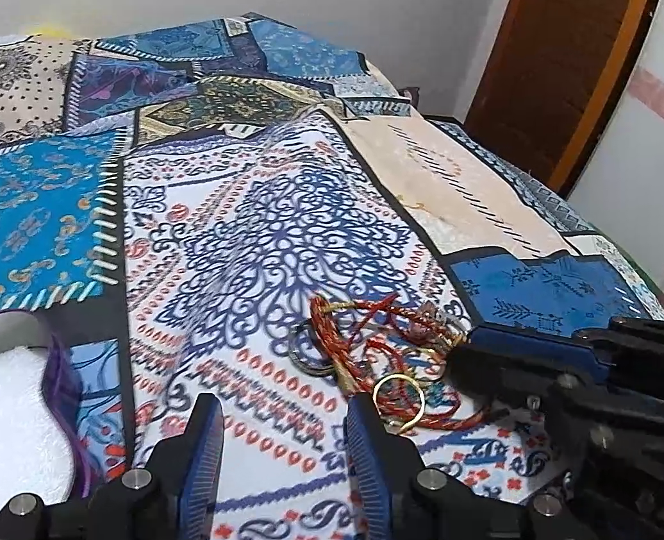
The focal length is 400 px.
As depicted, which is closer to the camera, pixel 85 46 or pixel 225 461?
pixel 225 461

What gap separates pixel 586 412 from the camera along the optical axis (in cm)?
8.9

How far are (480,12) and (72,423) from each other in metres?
2.340

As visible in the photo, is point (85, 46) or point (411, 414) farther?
point (85, 46)

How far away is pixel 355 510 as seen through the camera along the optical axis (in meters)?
0.098

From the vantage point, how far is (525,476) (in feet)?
0.340

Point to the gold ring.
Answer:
(399, 399)

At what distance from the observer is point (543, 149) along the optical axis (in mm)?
1637

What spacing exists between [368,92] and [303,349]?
586 millimetres

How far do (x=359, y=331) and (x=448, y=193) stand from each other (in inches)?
7.35

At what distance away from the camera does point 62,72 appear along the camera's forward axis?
418 millimetres

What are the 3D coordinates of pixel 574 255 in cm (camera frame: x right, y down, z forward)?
(19.4, -1.6, 27.2)

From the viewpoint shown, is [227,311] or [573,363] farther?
[227,311]

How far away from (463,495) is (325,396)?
0.070 m

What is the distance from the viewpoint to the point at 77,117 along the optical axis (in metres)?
0.423

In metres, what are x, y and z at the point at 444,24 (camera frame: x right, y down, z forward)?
(0.604, -1.258, 1.681)

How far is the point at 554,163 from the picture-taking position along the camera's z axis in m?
1.585

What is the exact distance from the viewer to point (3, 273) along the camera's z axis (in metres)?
0.171
